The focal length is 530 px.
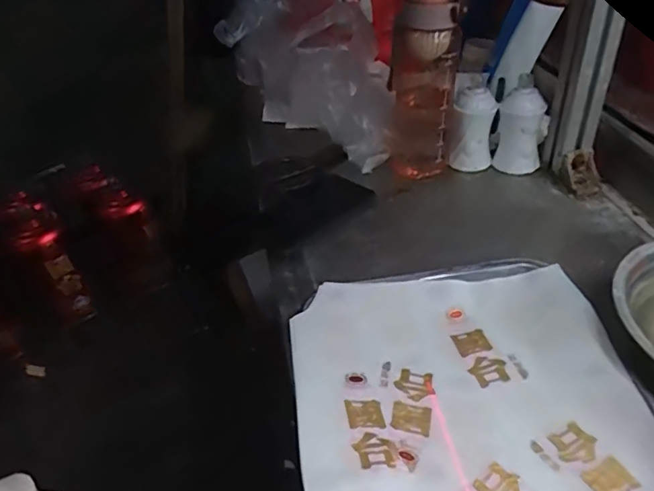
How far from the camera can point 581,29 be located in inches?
22.88

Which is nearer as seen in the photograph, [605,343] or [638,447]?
[638,447]

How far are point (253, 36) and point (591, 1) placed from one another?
19.16 inches

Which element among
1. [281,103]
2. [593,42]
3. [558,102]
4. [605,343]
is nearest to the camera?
[605,343]

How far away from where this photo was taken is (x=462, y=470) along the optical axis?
15.47 inches

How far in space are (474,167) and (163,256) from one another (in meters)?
0.473

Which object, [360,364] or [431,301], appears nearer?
[360,364]

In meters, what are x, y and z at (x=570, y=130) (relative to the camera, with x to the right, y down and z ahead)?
(0.295, -0.140, 0.647)

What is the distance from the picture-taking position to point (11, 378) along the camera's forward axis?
797 millimetres

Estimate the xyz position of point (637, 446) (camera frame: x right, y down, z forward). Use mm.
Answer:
(228, 148, 392)

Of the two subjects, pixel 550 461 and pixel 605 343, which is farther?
pixel 605 343

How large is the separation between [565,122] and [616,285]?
267mm

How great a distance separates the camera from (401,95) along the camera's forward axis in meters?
0.693

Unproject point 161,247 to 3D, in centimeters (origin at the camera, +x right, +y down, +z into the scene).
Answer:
(-24.9, 0.3, 80.5)

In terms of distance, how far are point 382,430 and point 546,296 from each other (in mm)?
211

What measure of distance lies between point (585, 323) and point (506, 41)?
536 millimetres

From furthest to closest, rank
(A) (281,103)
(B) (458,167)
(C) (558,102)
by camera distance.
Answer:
1. (A) (281,103)
2. (B) (458,167)
3. (C) (558,102)

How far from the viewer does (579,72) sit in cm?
60.0

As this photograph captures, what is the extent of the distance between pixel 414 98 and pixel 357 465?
464mm

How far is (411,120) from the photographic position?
27.77 inches

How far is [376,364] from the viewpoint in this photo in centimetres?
46.1

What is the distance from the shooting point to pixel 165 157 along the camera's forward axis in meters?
1.097

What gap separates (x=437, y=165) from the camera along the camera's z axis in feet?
2.359
